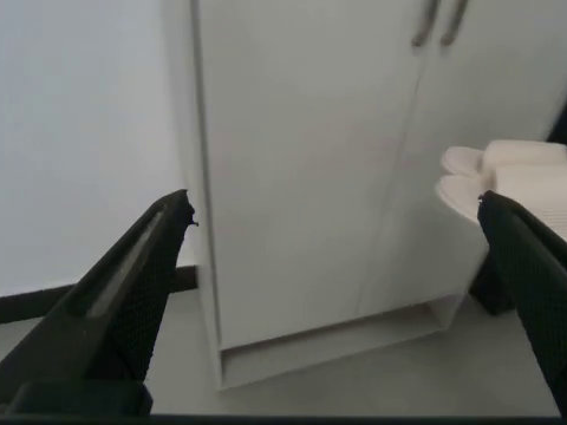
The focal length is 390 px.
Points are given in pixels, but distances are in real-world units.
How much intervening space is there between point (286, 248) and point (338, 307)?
0.198 meters

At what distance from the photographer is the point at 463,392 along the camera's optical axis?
708mm

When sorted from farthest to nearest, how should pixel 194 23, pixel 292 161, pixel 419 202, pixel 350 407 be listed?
pixel 350 407
pixel 419 202
pixel 292 161
pixel 194 23

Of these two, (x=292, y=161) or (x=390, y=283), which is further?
(x=390, y=283)

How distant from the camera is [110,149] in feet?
2.012

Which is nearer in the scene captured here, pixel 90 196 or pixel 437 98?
pixel 437 98

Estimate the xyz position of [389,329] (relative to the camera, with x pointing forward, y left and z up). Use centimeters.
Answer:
(78.5, -21.8, -24.4)

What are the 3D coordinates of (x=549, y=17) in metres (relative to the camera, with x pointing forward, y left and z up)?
(0.426, -0.307, 0.226)

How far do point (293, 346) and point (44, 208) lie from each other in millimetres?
489

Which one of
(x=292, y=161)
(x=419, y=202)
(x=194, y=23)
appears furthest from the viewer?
(x=419, y=202)

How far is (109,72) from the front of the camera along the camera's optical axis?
55.1 centimetres

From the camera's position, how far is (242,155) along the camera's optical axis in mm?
393

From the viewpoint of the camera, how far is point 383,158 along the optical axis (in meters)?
0.462

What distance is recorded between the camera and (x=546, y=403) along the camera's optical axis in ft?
2.285

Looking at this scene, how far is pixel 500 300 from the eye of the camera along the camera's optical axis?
0.820 meters

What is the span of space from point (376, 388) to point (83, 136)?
0.654m

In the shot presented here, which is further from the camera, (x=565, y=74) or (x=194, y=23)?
(x=565, y=74)

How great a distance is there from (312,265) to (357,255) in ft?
0.235

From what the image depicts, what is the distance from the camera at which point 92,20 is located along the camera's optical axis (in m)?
0.510

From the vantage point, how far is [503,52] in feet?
1.410

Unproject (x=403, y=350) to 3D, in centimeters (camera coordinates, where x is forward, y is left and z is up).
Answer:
(76.3, -24.1, -27.9)

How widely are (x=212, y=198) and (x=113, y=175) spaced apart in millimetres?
306

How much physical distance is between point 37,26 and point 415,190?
0.526m
